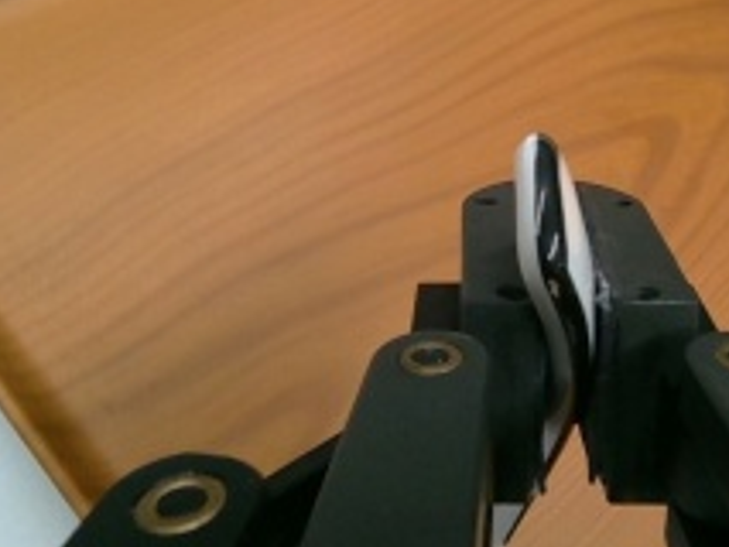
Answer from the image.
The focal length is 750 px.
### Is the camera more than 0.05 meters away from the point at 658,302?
yes

